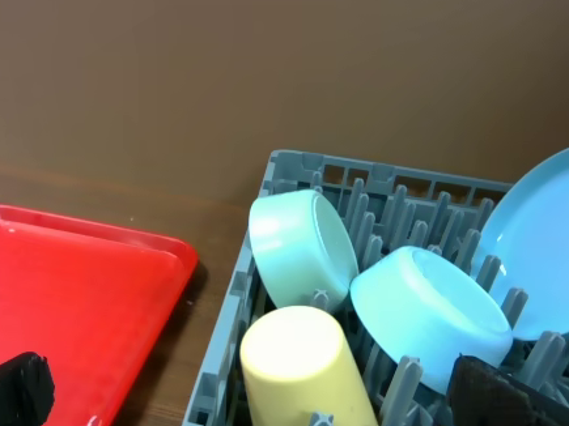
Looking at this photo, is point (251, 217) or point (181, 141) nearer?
point (251, 217)

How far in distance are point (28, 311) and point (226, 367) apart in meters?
0.232

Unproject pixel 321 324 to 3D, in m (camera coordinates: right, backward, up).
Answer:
(0.020, -0.243, -0.064)

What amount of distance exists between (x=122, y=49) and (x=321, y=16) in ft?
0.881

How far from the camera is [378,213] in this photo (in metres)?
0.602

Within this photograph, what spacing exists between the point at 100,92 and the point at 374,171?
403 mm

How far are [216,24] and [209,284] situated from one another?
334mm

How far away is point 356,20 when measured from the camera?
52.9 centimetres

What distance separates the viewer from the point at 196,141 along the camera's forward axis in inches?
23.89

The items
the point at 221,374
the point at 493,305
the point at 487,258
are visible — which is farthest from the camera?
the point at 487,258

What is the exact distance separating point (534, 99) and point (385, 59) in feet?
0.620

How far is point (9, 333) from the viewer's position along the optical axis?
12.86 inches

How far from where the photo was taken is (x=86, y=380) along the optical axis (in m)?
0.301

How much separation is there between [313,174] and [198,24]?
9.77 inches

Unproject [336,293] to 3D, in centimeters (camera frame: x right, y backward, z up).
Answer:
(3.8, -31.5, -5.9)

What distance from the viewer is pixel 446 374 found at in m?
0.276

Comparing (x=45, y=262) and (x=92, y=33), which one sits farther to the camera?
(x=92, y=33)

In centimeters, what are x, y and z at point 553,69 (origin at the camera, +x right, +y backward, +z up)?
(31.9, -53.4, 17.0)

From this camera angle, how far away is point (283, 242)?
12.03 inches

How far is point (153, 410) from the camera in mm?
291

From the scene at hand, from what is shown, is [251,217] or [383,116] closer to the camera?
[251,217]

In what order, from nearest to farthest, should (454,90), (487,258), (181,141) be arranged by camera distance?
(487,258), (454,90), (181,141)

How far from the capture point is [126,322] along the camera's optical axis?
364mm
